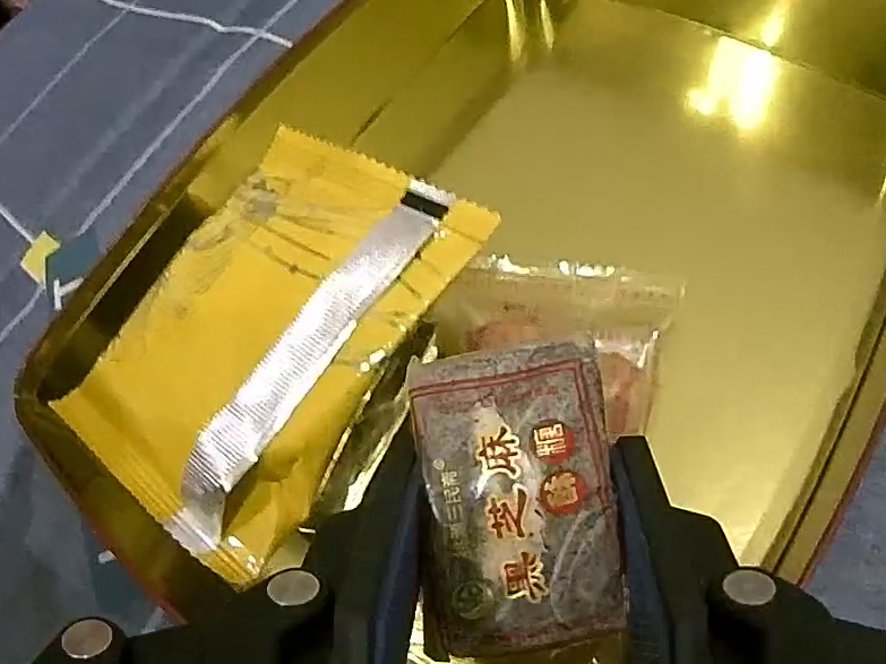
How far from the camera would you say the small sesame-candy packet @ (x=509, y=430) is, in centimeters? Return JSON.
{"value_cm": 10.5}
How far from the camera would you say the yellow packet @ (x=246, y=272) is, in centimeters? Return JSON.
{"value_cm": 15.1}
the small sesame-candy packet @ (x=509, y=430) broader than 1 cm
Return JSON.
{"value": true}
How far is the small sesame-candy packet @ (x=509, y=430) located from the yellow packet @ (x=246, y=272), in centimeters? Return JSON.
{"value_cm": 8.0}
